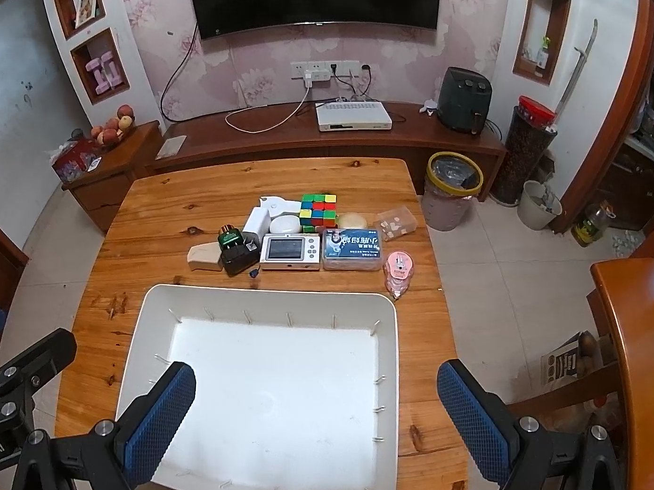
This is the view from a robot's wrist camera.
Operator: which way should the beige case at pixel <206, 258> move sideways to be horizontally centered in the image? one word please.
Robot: right
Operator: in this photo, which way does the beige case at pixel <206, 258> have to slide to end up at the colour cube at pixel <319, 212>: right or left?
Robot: right
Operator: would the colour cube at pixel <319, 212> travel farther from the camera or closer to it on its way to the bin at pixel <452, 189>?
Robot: farther
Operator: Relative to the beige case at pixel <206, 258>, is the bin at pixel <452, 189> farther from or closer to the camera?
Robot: farther
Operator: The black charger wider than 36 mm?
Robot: yes
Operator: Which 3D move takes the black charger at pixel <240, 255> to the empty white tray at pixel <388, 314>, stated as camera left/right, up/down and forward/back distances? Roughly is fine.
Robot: right 195 mm, down 75 mm and back 96 mm
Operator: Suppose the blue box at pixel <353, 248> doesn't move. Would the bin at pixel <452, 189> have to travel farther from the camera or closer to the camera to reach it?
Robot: closer
